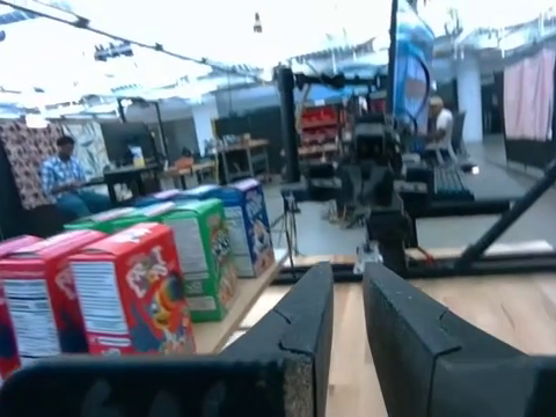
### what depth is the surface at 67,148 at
519.8 centimeters

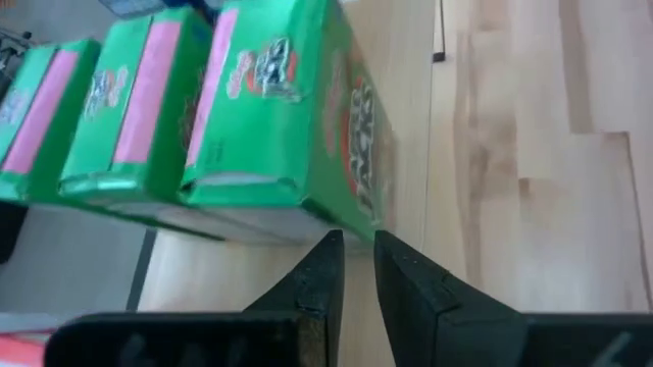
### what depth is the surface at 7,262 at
186.7 centimeters

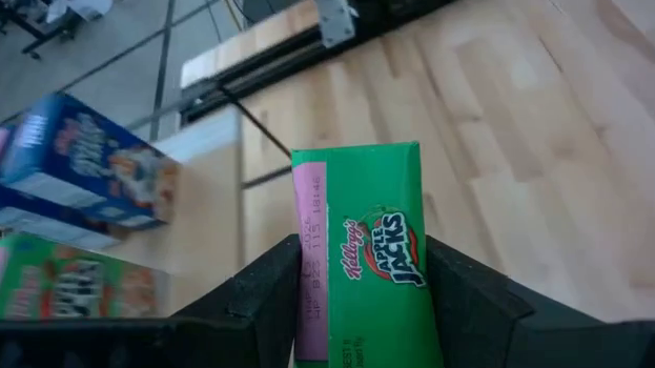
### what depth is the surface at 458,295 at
7.7 centimeters

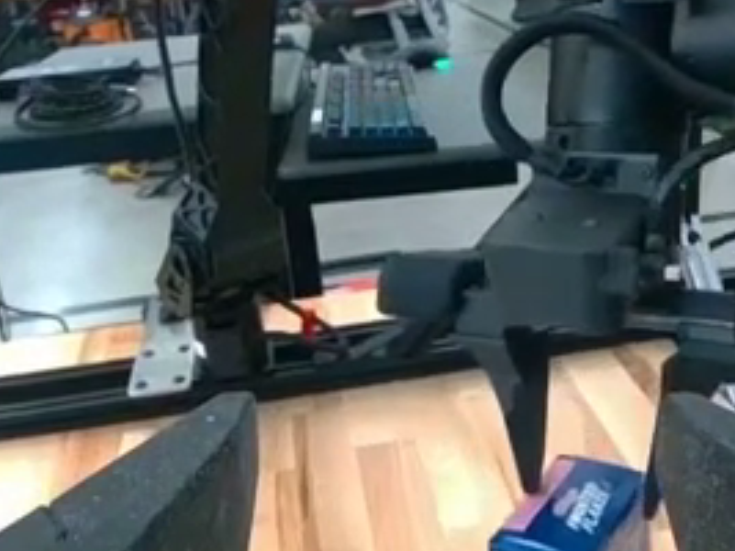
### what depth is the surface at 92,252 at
346.0 centimeters

